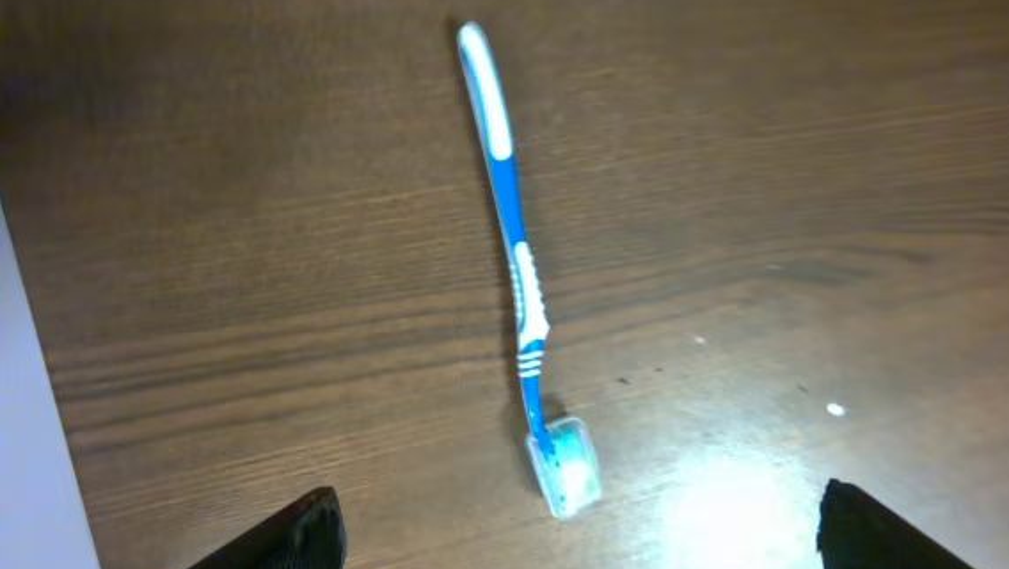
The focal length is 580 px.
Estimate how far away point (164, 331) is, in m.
0.203
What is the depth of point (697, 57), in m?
0.238
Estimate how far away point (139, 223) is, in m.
0.198
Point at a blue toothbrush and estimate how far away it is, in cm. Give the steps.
Location: (564, 461)
Edges: (458, 51), (577, 511)
Apparent size = √((577 − 458)² + (511 − 51)²) = 475 px
Real size ≈ 18.3 cm
Depth = focal length × real size ÷ apparent size = 580 × 18.3 ÷ 475 = 22.3 cm
